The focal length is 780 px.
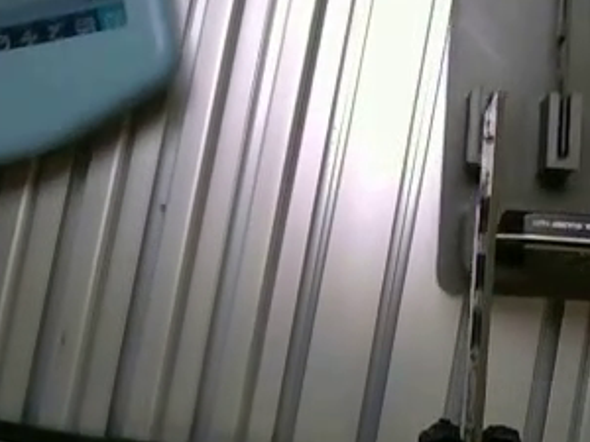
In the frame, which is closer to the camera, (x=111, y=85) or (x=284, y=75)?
(x=111, y=85)

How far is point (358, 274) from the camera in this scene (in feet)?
1.223

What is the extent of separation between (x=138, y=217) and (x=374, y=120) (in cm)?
12.2

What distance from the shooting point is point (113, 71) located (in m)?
0.354

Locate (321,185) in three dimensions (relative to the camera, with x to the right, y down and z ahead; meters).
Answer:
(0.014, -0.017, 0.378)

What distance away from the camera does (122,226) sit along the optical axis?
385mm

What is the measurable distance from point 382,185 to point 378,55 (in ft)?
0.211

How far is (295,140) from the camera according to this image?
1.253ft

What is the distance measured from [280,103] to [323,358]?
4.93 inches

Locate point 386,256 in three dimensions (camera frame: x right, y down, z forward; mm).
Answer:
(45, 17, 372)

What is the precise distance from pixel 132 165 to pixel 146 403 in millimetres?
113

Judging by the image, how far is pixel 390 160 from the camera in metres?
0.376

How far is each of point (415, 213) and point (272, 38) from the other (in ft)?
0.365

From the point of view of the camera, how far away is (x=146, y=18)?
13.89 inches

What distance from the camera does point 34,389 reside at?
1.251 ft

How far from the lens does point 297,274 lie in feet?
1.231

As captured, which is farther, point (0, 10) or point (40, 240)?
point (40, 240)

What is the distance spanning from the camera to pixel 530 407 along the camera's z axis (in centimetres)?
35.9

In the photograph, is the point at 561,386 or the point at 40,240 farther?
the point at 40,240

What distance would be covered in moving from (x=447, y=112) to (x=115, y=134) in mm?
160

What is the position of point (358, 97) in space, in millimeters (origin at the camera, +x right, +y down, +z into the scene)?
(32, -61, 380)
